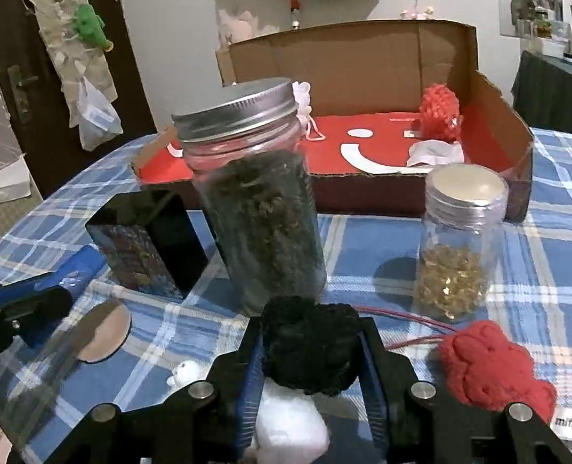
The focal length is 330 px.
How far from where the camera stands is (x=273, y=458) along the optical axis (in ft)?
0.328

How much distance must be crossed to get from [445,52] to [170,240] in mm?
406

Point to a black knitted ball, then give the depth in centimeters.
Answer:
(309, 349), 10.1 centimeters

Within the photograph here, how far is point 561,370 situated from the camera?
4.45 inches

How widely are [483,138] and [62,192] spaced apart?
64.7 cm

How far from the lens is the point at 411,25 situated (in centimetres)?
35.0

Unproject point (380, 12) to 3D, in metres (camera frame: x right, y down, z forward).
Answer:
(0.351, -0.867, 1.043)

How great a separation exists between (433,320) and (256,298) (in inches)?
3.88

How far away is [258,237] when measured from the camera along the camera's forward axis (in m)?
0.153

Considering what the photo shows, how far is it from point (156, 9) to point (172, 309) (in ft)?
5.604

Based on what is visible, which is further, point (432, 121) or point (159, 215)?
point (432, 121)

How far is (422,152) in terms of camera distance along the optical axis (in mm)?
300

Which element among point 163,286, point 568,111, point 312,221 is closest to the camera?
point 312,221

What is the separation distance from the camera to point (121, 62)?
1411 millimetres

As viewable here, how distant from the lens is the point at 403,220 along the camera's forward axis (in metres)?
0.234

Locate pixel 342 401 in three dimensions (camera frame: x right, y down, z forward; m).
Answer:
(0.026, 0.081, 0.140)

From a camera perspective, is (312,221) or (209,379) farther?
(312,221)

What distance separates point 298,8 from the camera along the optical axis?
113.1 centimetres
